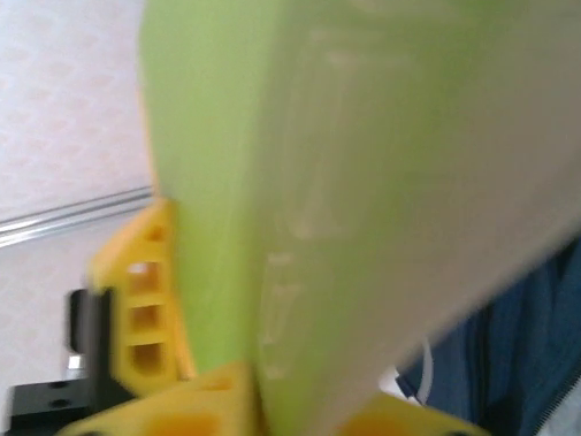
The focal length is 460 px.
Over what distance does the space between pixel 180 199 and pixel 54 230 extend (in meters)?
0.694

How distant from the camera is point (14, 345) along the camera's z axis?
0.675 metres

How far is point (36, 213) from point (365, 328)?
0.769 m

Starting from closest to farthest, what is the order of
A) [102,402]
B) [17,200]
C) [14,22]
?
[102,402] → [14,22] → [17,200]

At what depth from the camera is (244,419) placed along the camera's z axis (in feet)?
0.227

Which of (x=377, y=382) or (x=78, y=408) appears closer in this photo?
(x=377, y=382)

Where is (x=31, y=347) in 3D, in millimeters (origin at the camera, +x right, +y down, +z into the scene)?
(-396, 199, 680)

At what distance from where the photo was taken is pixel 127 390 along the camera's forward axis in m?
0.125

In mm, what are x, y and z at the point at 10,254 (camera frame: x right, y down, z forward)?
(-456, 60, 721)

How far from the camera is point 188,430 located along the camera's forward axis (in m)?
0.072

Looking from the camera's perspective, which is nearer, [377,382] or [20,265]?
[377,382]

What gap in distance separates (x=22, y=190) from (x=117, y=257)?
615 mm

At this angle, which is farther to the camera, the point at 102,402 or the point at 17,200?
the point at 17,200

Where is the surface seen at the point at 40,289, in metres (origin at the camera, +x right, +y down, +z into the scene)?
(-0.402, 0.115, 0.716)

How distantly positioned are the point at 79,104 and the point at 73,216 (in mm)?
274

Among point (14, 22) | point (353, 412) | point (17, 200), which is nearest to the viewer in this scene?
point (353, 412)

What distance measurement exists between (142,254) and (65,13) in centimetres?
38.6

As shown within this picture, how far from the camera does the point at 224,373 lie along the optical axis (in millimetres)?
84

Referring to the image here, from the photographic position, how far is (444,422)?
0.068 metres

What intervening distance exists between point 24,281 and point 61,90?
1.205 ft

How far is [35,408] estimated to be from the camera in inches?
5.73

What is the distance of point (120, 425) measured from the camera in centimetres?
6.5

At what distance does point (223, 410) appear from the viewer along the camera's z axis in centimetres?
7.0
